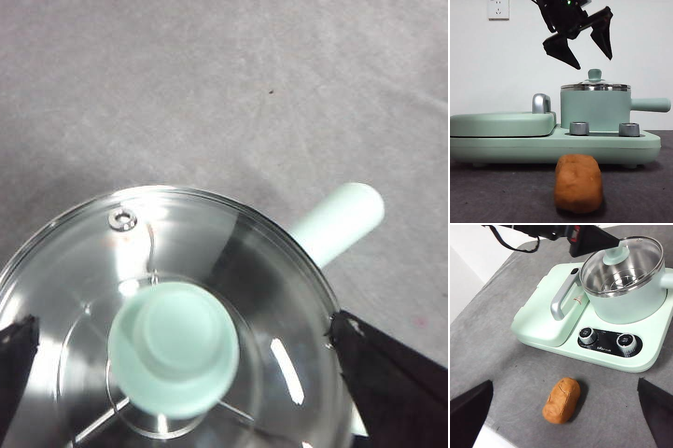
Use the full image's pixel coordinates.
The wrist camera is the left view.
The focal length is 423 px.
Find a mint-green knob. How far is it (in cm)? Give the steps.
Location: (175, 348)
Opposite edges: (173, 282), (173, 419)
Size in the image = 419 - 282 = 137 px
Actual size: about 4.9 cm
Depth = focal length * actual size / size in the image = 423 * 4.9 / 137 = 15.1 cm
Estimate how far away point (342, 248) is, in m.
0.249
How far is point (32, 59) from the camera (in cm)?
42.9
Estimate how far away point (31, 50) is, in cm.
43.4
